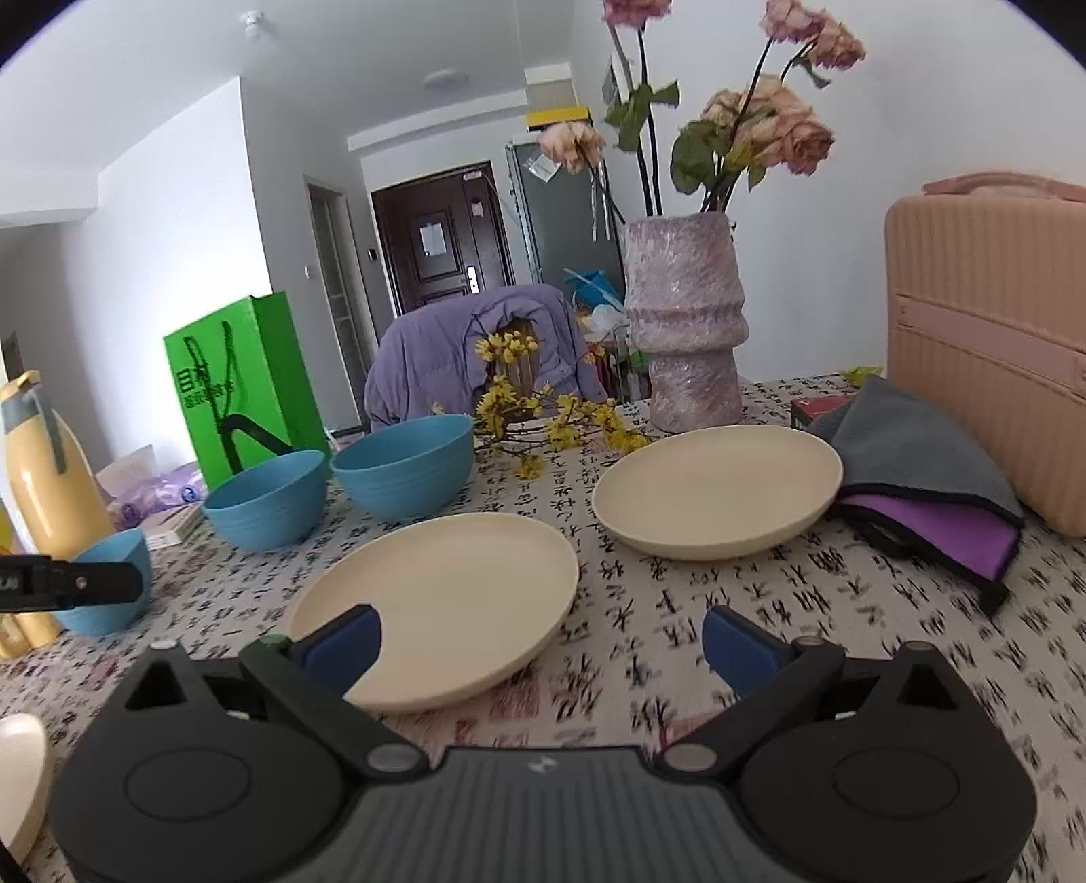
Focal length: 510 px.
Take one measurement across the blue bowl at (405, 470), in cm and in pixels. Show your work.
True size ≈ 12.6 cm
Opposite edges: (344, 489), (473, 451)
Apparent size = √((473 − 344)² + (489 − 451)²) = 134 px
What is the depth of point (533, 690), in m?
0.255
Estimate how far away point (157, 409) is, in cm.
264.0
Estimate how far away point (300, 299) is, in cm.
278.4
